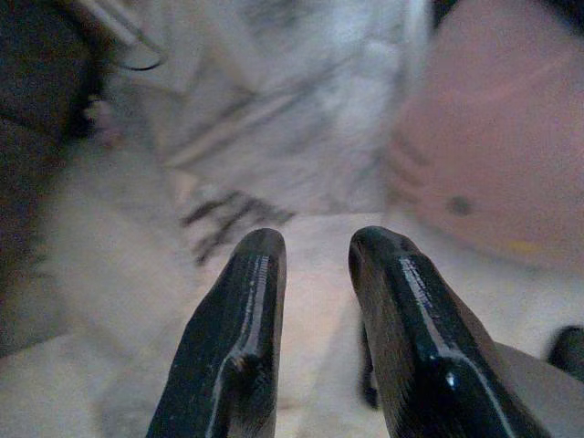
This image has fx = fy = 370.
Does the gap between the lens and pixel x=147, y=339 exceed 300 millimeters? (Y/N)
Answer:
Y
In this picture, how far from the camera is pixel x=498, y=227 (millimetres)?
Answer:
490
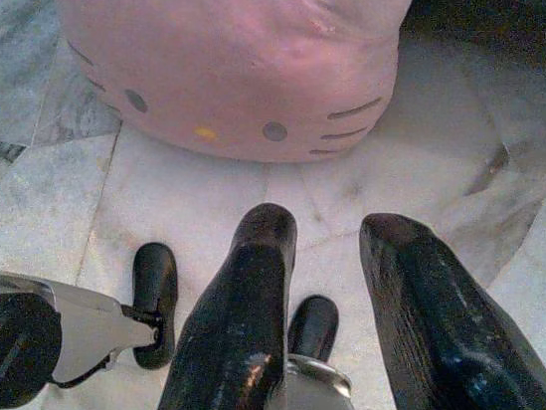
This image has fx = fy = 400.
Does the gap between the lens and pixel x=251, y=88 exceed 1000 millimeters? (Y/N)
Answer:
N
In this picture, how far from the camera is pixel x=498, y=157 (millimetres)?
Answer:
648
